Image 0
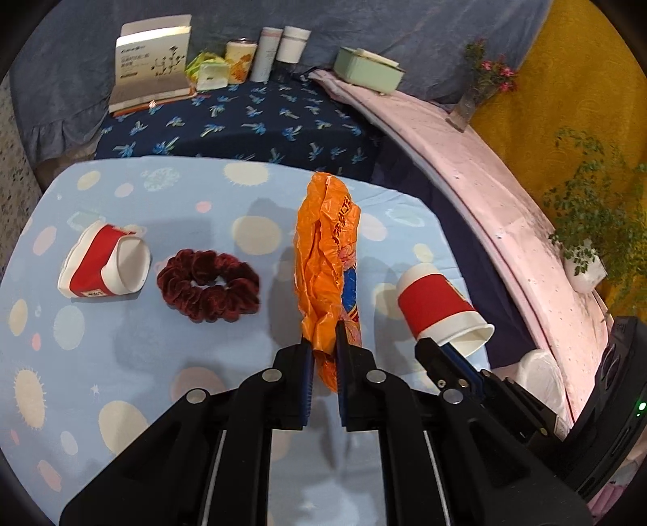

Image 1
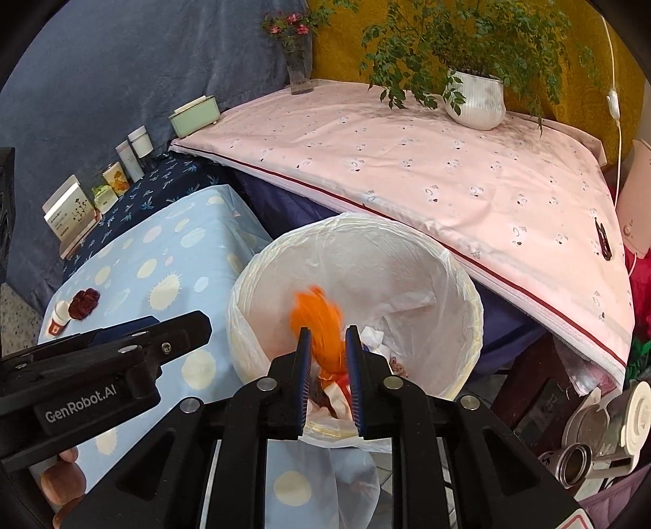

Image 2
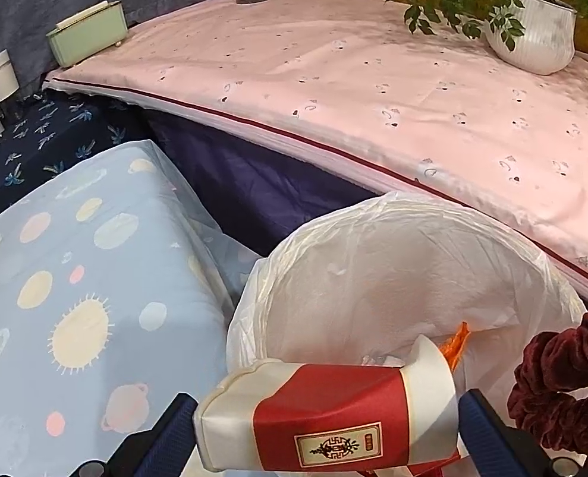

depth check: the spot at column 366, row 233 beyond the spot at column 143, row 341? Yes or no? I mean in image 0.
yes
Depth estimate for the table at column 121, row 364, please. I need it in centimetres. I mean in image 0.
14.4 cm
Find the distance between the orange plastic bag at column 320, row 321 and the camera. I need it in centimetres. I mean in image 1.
25.1 cm
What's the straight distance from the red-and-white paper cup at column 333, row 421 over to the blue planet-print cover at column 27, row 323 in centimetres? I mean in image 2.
30.8 cm
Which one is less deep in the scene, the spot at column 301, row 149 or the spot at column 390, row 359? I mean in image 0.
the spot at column 390, row 359
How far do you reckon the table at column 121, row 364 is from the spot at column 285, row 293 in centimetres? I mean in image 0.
17.0 cm
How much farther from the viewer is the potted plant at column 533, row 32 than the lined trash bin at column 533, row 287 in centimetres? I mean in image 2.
16.4 cm
